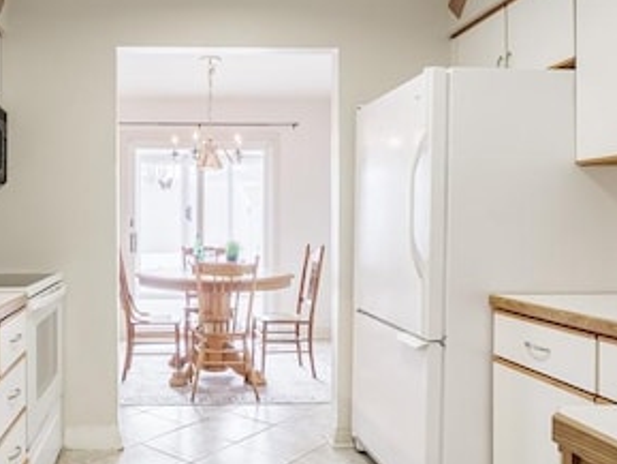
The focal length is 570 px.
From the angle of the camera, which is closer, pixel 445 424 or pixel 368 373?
pixel 445 424

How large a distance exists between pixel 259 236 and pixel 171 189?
106 cm

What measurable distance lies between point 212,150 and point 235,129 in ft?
3.16

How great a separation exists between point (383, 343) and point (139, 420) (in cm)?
156

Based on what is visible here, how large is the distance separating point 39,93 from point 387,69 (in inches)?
70.1

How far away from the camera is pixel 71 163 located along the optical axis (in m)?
2.70

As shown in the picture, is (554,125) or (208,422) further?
(208,422)

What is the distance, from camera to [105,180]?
108 inches

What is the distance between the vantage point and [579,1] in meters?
2.29

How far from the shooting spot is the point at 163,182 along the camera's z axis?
19.4 feet

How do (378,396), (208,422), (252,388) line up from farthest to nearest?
(252,388)
(208,422)
(378,396)

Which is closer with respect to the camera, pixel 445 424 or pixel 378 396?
pixel 445 424

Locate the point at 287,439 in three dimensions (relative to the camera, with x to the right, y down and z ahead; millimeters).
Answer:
(-144, 1105, 3063)

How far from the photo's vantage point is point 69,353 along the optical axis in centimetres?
269

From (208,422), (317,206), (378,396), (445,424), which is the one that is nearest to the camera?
(445,424)

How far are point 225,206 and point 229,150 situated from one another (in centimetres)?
59

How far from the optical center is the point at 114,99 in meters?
2.73

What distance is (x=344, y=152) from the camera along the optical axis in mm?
3000

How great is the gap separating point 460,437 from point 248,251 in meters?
4.12

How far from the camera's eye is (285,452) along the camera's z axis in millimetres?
2883

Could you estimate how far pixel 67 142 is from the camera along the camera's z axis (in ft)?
8.83

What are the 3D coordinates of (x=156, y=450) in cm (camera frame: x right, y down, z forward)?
(-78, 111, 278)

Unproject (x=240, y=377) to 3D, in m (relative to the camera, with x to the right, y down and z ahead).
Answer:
(-0.55, 1.09, 4.23)
